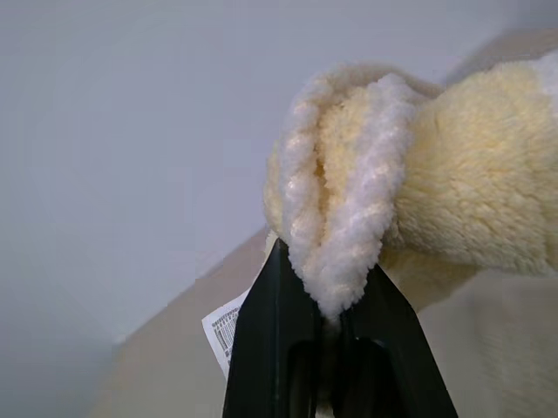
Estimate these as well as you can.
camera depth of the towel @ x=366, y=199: 6.4 cm
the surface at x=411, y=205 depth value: 7.1 cm
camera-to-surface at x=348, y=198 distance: 6.5 cm
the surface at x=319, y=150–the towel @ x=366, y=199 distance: 1.7 cm
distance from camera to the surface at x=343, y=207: 6.5 cm
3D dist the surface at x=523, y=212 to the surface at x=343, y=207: 3.3 cm
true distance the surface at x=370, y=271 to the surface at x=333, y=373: 2.1 cm
